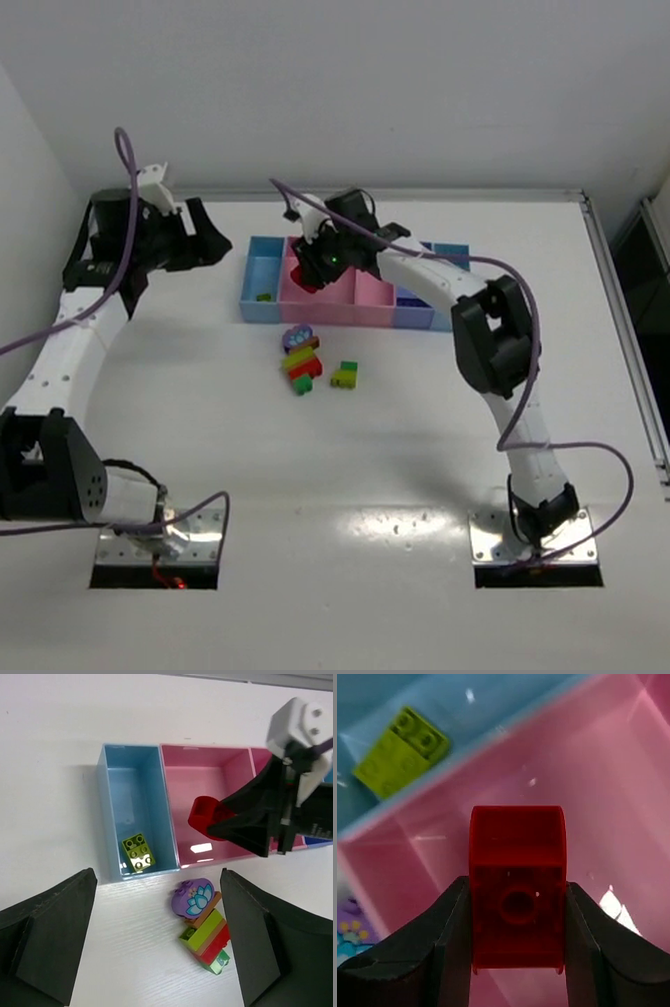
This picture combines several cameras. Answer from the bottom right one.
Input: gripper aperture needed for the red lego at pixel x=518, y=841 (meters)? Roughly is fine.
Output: 0.03 m
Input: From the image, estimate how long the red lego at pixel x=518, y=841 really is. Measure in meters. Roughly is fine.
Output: 0.06 m
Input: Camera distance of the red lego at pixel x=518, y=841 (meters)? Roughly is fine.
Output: 0.14 m
